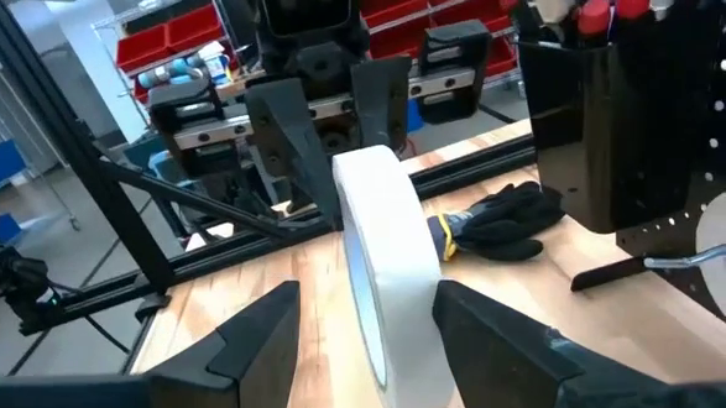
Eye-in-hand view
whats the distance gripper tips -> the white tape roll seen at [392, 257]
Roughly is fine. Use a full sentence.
The Euclidean distance from the gripper fingertips to the white tape roll seen at [392, 257] is 1 cm.
